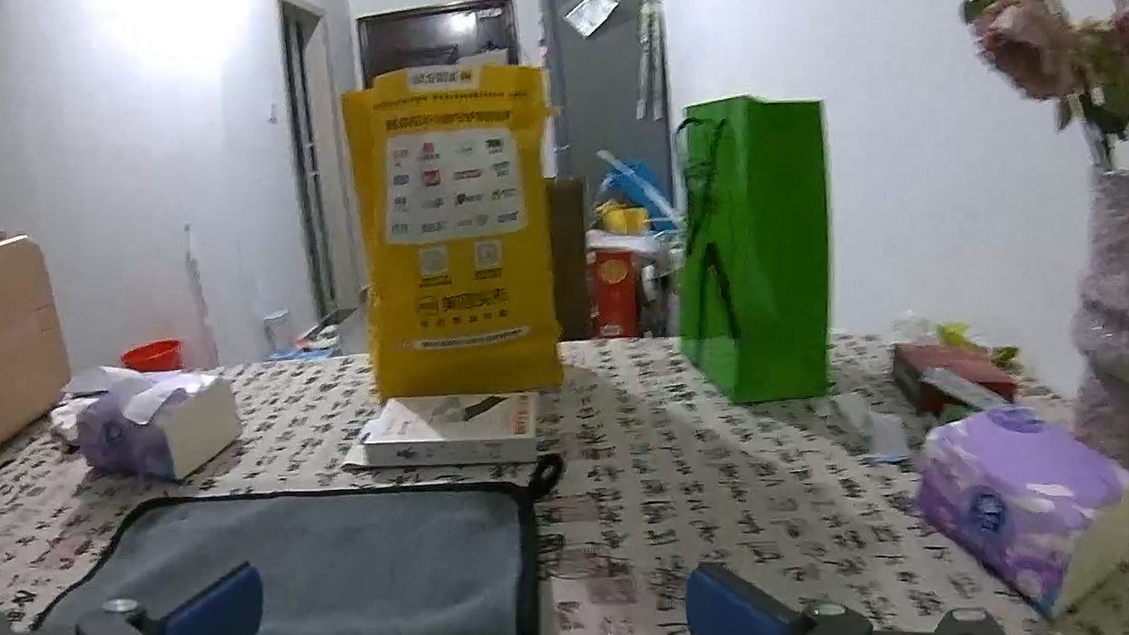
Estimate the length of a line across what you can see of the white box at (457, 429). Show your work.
Real size ≈ 13.8 cm
Edges: (363, 432), (535, 427)
Size in the image = √((535 - 363)² + (432 - 427)²) = 172 px
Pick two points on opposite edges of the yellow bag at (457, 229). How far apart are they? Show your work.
Real size ≈ 16.8 cm
Edges: (362, 235), (547, 225)
Size in the image = √((547 - 362)² + (235 - 225)²) = 185 px
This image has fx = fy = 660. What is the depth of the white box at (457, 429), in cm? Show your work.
Distance from the camera = focal length · real size / size in the image = 660 · 13.8 / 172 = 53.0 cm
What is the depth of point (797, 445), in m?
0.47
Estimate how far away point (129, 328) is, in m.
2.97
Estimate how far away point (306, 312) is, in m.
3.63
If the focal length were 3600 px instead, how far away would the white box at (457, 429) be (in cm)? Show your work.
Distance from the camera = focal length · real size / size in the image = 3600 · 13.8 / 172 = 288.8 cm
